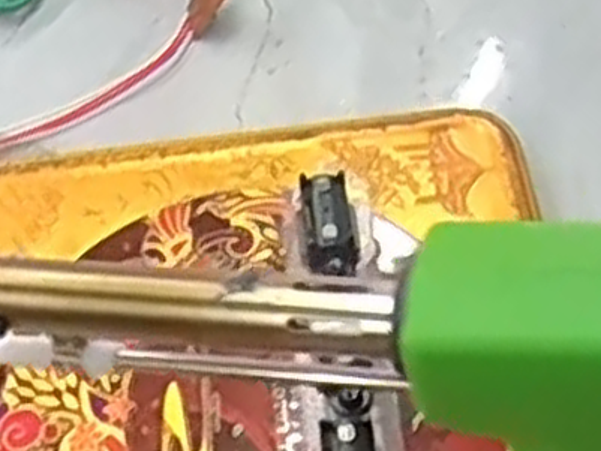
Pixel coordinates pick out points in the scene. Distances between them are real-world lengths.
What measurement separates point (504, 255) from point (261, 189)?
0.192 meters

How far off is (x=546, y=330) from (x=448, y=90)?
235 mm

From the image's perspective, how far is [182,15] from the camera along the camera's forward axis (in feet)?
1.308

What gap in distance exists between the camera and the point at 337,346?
174 mm

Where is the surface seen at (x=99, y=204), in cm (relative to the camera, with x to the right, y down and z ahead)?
(-6.4, -0.7, 34.6)

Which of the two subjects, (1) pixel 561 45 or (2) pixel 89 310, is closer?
(2) pixel 89 310

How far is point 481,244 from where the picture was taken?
16.2 centimetres

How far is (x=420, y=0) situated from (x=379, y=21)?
0.019 m

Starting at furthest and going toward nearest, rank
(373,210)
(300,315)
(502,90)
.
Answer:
(502,90) → (373,210) → (300,315)

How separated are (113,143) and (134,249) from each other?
52mm

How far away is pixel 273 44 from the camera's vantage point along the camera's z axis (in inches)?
15.41

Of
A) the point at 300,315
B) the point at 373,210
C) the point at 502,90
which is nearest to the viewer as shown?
the point at 300,315

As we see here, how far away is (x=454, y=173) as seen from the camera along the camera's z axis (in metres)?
0.342

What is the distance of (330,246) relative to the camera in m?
0.318

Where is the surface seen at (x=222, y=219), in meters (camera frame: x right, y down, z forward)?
(-0.024, -0.002, 0.339)

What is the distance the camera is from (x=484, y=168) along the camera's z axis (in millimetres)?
342

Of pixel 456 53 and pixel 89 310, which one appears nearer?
pixel 89 310

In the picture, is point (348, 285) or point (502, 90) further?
point (502, 90)

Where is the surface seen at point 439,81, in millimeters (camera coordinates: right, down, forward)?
(50, -52, 377)

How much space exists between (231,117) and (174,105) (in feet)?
0.072

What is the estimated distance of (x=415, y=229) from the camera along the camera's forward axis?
0.334m

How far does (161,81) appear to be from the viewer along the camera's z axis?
1.273 ft

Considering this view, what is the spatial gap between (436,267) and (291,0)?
255 mm
